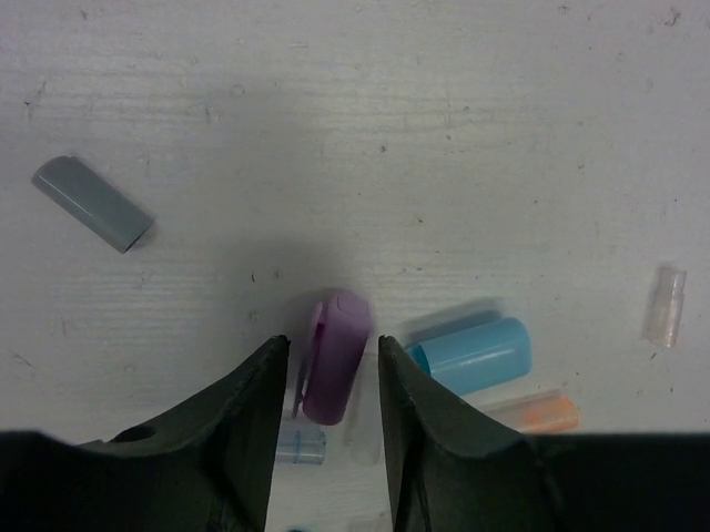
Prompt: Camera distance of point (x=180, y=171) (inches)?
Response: 5.2

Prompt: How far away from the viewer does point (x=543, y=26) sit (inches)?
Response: 5.5

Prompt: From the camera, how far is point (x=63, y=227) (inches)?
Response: 5.1

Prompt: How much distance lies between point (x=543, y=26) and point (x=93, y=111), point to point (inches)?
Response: 5.6

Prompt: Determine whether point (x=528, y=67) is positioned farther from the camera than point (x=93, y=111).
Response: yes

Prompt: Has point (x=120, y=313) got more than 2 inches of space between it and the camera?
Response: yes

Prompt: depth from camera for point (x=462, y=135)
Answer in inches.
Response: 5.7

